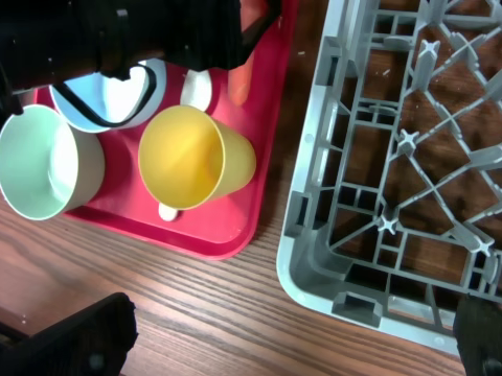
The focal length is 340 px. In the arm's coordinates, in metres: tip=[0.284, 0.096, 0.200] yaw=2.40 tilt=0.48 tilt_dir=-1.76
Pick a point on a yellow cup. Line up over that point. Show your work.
Yellow cup: at (196, 155)
Spot straight below the gripper: (358, 223)
Offset right in the picture ≈ -0.143 m
Offset up in the picture ≈ 0.059 m
Picture right, in the arm's axes = (cos(yaw), sin(yaw)) = (cos(2.40), sin(2.40)) = (-0.737, 0.675)
Picture up, in the arm's axes = (-sin(yaw), cos(yaw)) = (-0.675, -0.737)
Move = offset right × picture right + offset up × picture up = -0.143 × (-0.737, 0.675) + 0.059 × (-0.675, -0.737) = (0.066, -0.140) m
New position = tip + move = (0.284, 0.096) + (0.066, -0.140) = (0.350, -0.044) m
Length of the move = √(0.066² + (-0.140)²) = 0.155 m
Lined up to begin with (within 0.02 m)? 0.155 ≥ 0.02, so no
